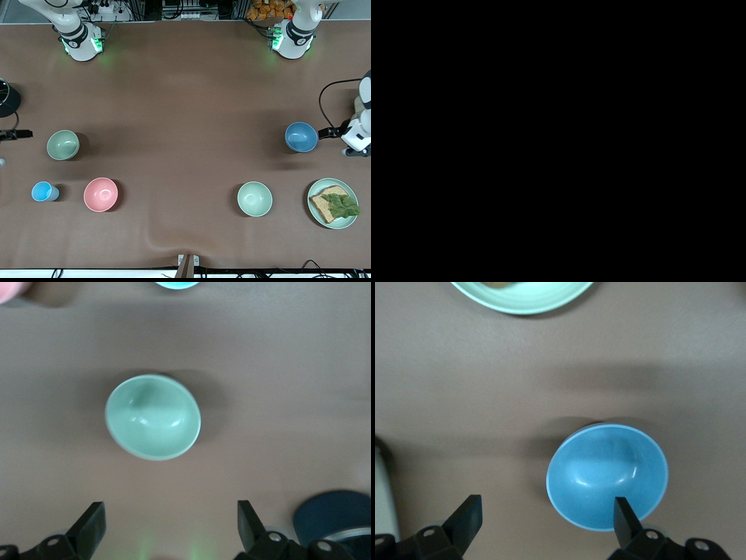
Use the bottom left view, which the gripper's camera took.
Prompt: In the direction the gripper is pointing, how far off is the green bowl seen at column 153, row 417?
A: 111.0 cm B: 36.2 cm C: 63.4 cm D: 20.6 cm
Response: D

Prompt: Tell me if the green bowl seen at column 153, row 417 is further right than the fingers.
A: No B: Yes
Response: A

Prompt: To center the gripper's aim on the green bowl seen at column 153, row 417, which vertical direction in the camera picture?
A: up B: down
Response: A

